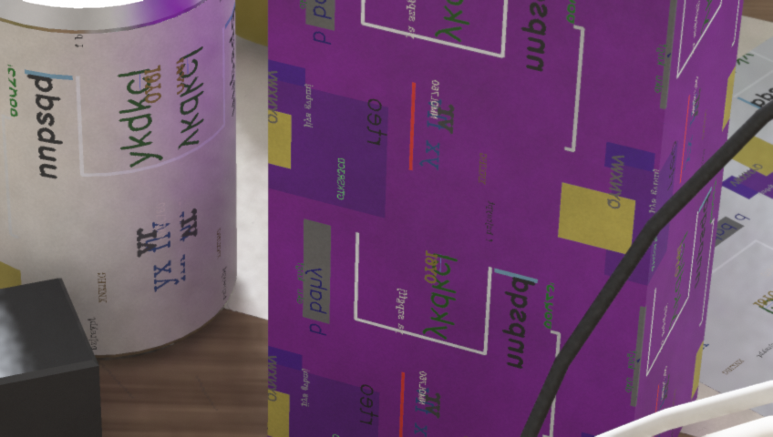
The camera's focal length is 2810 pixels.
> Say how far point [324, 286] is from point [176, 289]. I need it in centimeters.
6.9 cm
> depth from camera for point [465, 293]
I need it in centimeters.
66.5 cm
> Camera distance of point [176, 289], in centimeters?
73.8 cm
